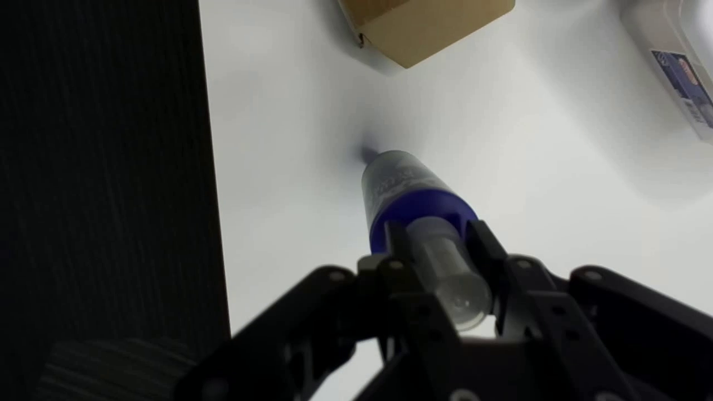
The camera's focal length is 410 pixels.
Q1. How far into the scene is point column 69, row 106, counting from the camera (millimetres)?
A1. Around 1106 mm

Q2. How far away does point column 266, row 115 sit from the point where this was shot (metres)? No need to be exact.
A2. Around 0.34 m

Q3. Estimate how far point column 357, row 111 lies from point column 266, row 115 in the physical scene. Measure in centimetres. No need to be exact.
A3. Around 8 cm

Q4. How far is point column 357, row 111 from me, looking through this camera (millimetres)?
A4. Around 343 mm

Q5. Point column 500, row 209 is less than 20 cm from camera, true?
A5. No

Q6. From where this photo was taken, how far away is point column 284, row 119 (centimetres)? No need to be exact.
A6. Around 34 cm

